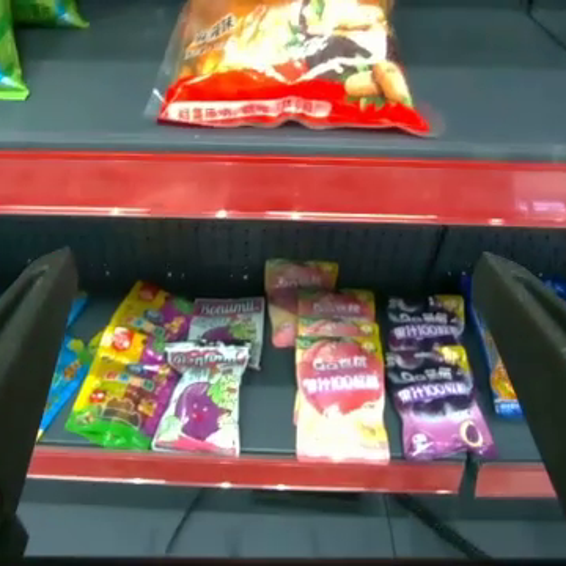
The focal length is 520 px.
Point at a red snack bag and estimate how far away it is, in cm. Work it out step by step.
Pixel: (286, 63)
Edge pixels: (166, 57), (401, 68)
Size in pixels = √((401 − 166)² + (68 − 57)²) = 235 px
True size ≈ 15.9 cm
Distance from the camera = focal length × true size / size in pixels = 520 × 15.9 / 235 = 35.2 cm
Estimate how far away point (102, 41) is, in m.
0.459
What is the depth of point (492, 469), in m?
0.621
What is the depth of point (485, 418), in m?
0.648
